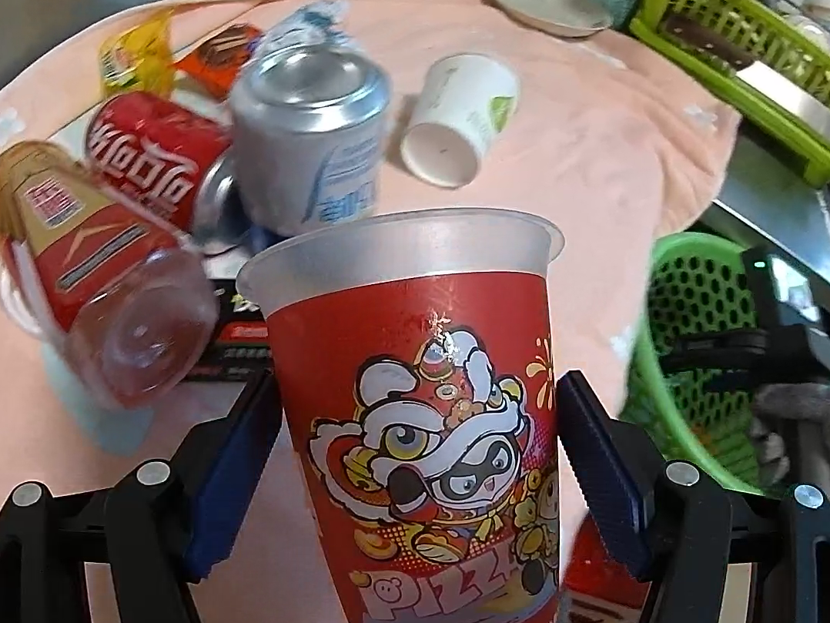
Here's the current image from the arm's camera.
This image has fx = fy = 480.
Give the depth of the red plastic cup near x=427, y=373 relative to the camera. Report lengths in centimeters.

8.8 cm

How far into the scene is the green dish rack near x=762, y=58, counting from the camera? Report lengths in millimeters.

449 mm

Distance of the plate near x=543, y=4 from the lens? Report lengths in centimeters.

59.3 cm

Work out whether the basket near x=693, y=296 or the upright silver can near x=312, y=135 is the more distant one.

the basket

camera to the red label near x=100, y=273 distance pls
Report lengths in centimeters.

12.5 cm

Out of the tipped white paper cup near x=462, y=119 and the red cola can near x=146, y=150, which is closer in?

the red cola can

